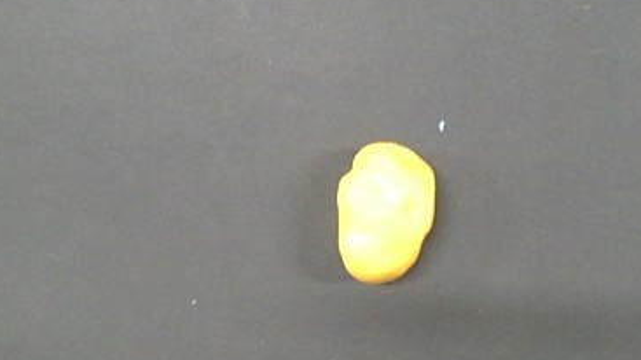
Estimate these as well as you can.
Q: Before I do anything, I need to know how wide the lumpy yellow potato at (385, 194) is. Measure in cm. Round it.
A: It measures about 6 cm.
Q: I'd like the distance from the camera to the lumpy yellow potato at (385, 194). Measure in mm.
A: It's roughly 429 mm from the lens.
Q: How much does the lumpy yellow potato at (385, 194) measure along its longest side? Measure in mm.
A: Maybe 92 mm.
